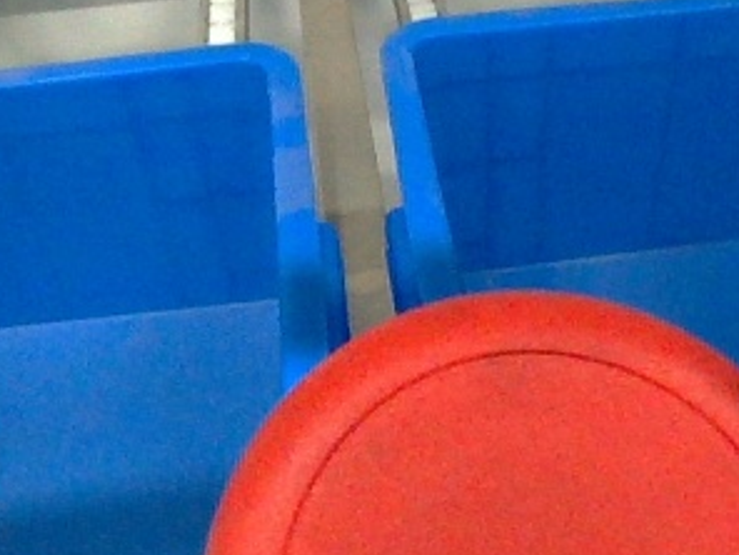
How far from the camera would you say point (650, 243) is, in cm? 56.0 centimetres.
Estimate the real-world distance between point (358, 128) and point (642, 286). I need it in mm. 207 millimetres.
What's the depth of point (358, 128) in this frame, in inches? 25.1 inches.
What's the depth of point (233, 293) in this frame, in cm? 54.8 centimetres.
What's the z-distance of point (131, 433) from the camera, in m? 0.504 metres.
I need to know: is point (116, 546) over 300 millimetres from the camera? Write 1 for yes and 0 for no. 1
